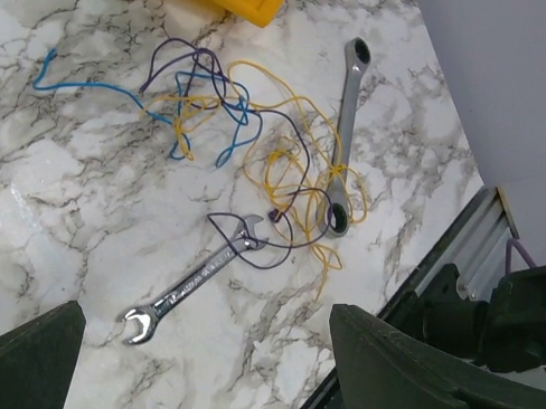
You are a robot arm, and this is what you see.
From the hand's current position, the silver wrench at (149, 314) is to the left.
From the end effector fingertips to the yellow bin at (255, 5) it is 294 mm.
The axial distance from the jaws to the silver wrench at (149, 314) is 79 mm.
